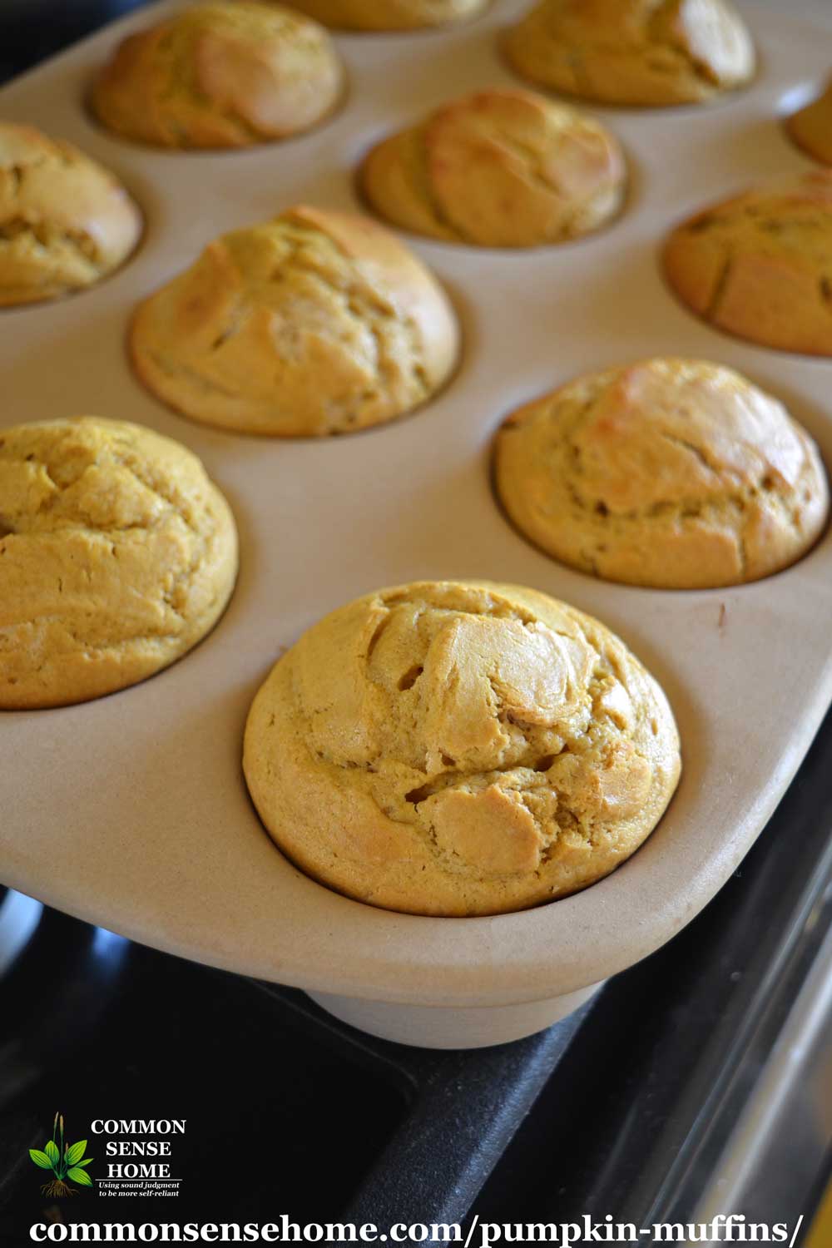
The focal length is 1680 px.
(1) So is the baked good at column 460, row 750 further from the camera than 15 centimetres, would you say?
Solution: Yes
(2) If I'm looking through this camera, how far away is the spot at column 486, row 801?
Solution: 27.2 centimetres
(3) Guess how far the spot at column 16, row 456 is from the lens.
Solution: 31.0 centimetres
(4) Find the distance between the spot at column 276, row 894 and the camera.
Solution: 27.1 centimetres
(5) In this photo, does the spot at column 405, row 322 lie less than 20 centimetres from the point the shot was taken from?
Solution: No
